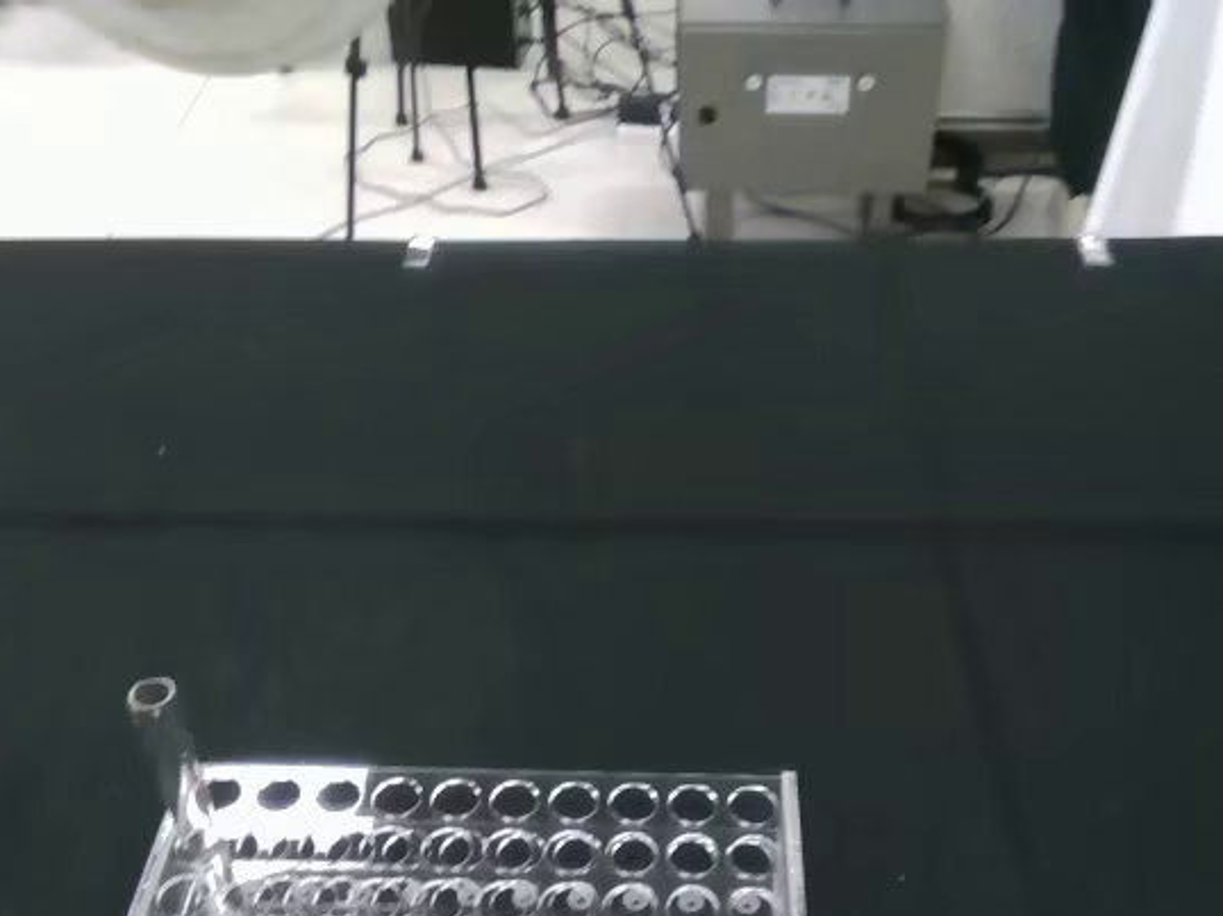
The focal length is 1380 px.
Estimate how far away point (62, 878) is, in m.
0.617
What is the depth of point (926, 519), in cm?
80.0
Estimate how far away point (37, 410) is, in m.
0.892
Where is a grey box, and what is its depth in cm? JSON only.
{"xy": [808, 103], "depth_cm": 226.7}
